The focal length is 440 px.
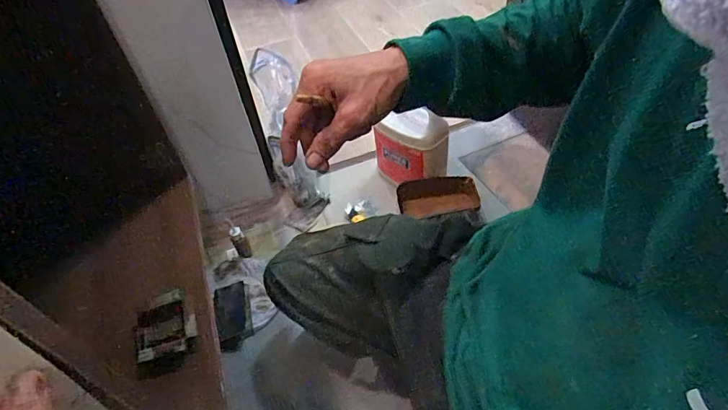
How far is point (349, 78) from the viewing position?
0.38 metres

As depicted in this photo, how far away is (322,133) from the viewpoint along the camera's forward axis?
399 mm

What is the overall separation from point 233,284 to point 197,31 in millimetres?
503

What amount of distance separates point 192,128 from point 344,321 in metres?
0.52

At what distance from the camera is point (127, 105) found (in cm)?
78.0

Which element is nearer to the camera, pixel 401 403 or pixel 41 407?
pixel 41 407

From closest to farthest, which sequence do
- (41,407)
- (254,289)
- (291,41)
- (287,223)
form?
(41,407), (254,289), (287,223), (291,41)

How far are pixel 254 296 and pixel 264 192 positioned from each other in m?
0.27

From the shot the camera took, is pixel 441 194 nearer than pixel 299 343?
No

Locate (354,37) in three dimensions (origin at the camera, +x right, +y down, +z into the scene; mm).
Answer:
(-34, -623, 1654)

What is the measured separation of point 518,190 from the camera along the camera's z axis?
106.1 centimetres

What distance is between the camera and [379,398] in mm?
789

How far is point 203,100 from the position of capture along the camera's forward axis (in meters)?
0.89

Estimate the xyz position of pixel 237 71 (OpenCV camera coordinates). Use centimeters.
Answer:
(-26.5, -27.8, 92.7)

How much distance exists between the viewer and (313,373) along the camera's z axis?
32.37 inches

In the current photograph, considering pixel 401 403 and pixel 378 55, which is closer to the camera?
pixel 378 55

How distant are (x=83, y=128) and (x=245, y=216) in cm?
41.7

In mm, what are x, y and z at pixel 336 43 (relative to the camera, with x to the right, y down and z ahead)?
(-99, -587, 1615)

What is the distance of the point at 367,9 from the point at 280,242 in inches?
47.36

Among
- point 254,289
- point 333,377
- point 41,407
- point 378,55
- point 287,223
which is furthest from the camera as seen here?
point 287,223

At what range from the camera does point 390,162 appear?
3.293ft

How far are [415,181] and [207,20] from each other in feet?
1.77

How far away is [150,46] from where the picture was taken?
756mm
